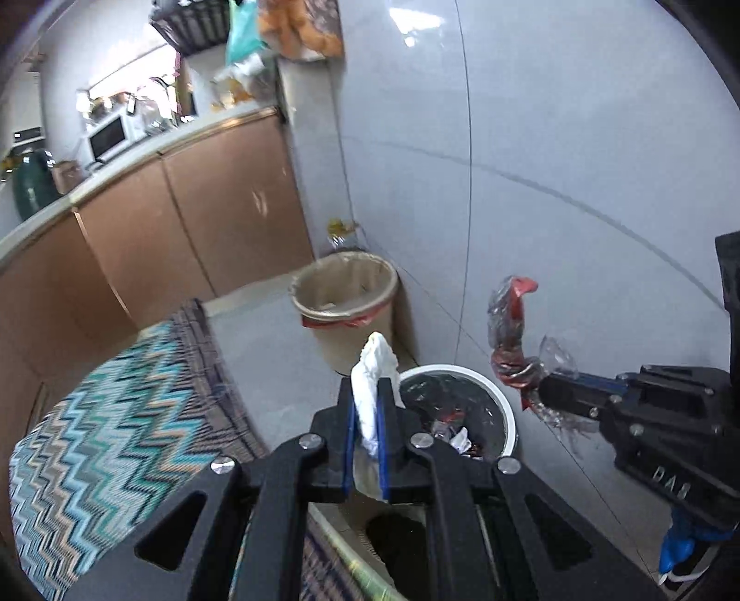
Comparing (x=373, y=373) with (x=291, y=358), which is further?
(x=291, y=358)

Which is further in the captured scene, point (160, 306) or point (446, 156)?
point (160, 306)

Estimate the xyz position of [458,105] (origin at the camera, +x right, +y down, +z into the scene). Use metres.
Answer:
(0.120, -0.268, 0.285)

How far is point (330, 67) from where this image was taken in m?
0.58

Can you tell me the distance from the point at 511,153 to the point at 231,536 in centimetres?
36.5

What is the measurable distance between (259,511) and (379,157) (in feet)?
2.13

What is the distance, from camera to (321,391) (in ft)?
2.63

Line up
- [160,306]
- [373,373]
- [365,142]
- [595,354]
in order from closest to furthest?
[373,373] → [595,354] → [365,142] → [160,306]

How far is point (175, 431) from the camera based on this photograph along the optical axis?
0.720 ft

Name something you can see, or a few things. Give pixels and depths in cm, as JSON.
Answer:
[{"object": "white tiled wall", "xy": [555, 162], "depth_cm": 20.3}, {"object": "copper-coloured kitchen cabinets", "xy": [222, 208], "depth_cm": 89.6}, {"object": "crumpled white paper tissue", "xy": [373, 365], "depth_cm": 12.2}, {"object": "dark liner", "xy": [484, 410], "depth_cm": 45.7}]

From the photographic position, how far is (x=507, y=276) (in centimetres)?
34.6

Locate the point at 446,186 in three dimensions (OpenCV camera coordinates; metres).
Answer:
(0.123, -0.193, 0.397)

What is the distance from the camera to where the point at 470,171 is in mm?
330

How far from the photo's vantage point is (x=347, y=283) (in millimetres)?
848

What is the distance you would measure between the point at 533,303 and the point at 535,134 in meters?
0.20

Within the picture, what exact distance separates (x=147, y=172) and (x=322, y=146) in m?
0.64

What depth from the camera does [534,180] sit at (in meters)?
0.24

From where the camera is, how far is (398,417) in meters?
0.09
